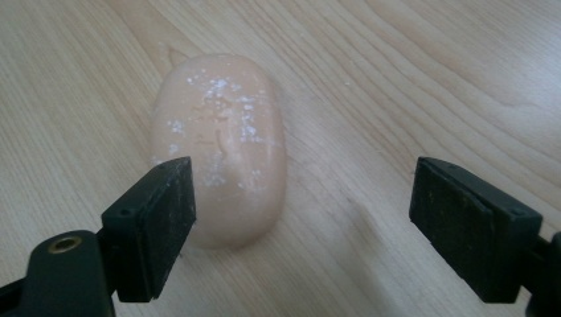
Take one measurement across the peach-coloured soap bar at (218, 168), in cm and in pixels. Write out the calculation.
Real size ≈ 8.5 cm
Edge pixels: (218, 54), (218, 247)
Size in pixels = 247 - 54 = 193 px
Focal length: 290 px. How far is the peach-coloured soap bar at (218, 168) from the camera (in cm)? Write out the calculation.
Distance from the camera = focal length × real size / size in pixels = 290 × 8.5 / 193 = 12.8 cm
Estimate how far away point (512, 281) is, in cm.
6.6
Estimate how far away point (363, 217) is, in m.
0.131
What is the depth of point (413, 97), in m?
0.153
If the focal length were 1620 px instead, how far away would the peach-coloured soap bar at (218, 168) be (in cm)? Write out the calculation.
Distance from the camera = focal length × real size / size in pixels = 1620 × 8.5 / 193 = 71.3 cm
